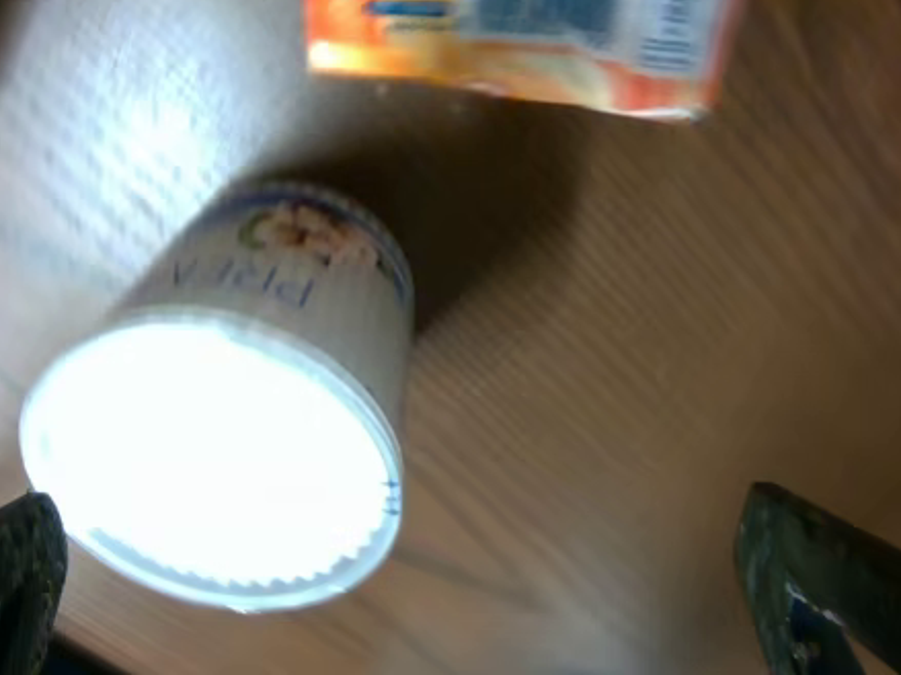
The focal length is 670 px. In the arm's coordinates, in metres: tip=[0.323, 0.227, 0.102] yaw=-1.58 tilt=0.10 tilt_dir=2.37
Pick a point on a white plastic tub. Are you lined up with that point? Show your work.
White plastic tub: at (210, 421)
Going straight down, the gripper lands at: (417, 238)
Gap right in the image: about -0.038 m
Gap up in the image: about -0.007 m
Image right, in the arm's axes = (cos(yaw), sin(yaw)) = (cos(-1.58), sin(-1.58)) = (-0.009, -1.000)
Image up, in the arm's axes = (-sin(yaw), cos(yaw)) = (1.000, -0.009)
Move = gap right * image right + gap up * image up = -0.038 * (-0.009, -1.000) + (-0.007) * (1.000, -0.009) = (-0.007, 0.038) m
Goal = tip + move = (0.323, 0.227) + (-0.007, 0.038) = (0.316, 0.265) m
Length of the move = sqrt((-0.007)^2 + 0.038^2) = 0.039 m
Lined up (within 0.02 m)? 0.039 >= 0.02, so no
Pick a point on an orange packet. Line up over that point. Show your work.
Orange packet: at (561, 19)
Going straight down, the gripper lands at: (417, 238)
Gap right in the image: about 0.024 m
Gap up in the image: about 0.064 m
Image right, in the arm's axes = (cos(yaw), sin(yaw)) = (cos(-1.58), sin(-1.58)) = (-0.009, -1.000)
Image up, in the arm's axes = (-sin(yaw), cos(yaw)) = (1.000, -0.009)
Move = gap right * image right + gap up * image up = 0.024 * (-0.009, -1.000) + 0.064 * (1.000, -0.009) = (0.064, -0.025) m
Goal = tip + move = (0.323, 0.227) + (0.064, -0.025) = (0.387, 0.202) m
Length of the move = sqrt(0.064^2 + (-0.025)^2) = 0.069 m
Lined up before moving (within 0.02 m)? 0.069 >= 0.02, so no
